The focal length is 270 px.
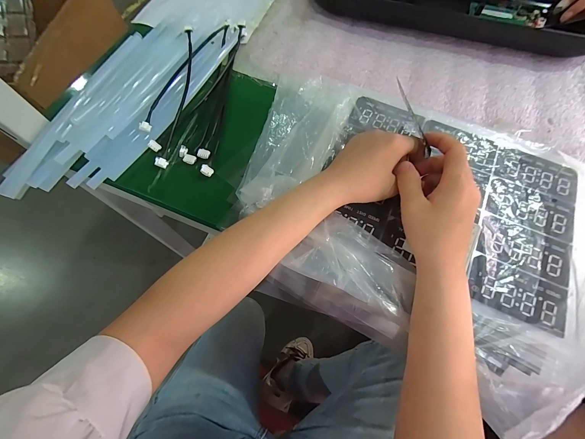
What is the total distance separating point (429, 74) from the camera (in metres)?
0.396

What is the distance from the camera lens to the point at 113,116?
1.189 feet

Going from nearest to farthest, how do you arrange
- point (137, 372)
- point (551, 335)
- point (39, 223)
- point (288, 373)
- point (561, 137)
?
point (137, 372), point (551, 335), point (561, 137), point (288, 373), point (39, 223)

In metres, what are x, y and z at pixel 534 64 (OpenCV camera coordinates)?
(0.371, -0.238, 0.413)

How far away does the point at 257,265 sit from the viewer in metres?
0.272

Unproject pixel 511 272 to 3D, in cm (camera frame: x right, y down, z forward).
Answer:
(23.0, 5.6, 28.4)

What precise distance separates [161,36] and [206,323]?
451 mm

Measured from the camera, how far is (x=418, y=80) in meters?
0.393

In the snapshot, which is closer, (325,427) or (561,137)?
(561,137)

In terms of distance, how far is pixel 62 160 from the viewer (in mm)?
333

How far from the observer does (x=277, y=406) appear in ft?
2.250

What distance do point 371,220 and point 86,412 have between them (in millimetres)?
293

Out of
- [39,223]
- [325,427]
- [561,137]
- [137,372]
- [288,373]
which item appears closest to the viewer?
[137,372]

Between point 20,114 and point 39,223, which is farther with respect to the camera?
point 39,223

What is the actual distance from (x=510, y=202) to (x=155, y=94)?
1.587 ft

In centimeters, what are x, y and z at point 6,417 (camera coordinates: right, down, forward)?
(-16.6, 11.5, 15.6)

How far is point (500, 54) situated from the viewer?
16.63 inches

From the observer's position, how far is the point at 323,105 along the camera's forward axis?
0.369 metres

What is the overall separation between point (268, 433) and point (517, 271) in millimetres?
415

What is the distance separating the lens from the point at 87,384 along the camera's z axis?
19.7 cm

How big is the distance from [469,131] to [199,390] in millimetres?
564

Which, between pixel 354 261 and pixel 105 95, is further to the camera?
pixel 105 95

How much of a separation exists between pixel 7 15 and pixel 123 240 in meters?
0.951
